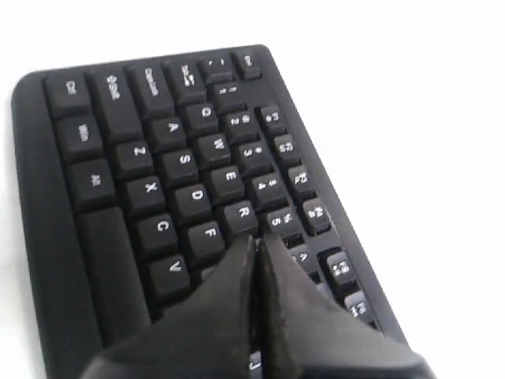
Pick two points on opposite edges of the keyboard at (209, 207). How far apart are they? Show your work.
Physical size ≈ 14.7 cm
Opposite edges: (25, 230), (336, 192)
Apparent size = √((336 − 25)² + (230 − 192)²) = 313 px
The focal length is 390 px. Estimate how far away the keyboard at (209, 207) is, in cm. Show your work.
Depth = focal length × physical size / apparent size = 390 × 14.7 / 313 = 18.3 cm
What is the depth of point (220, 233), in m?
0.179
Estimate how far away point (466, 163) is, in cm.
27.7
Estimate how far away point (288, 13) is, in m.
0.284
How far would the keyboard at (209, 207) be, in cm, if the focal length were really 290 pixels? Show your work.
Depth = focal length × physical size / apparent size = 290 × 14.7 / 313 = 13.6 cm
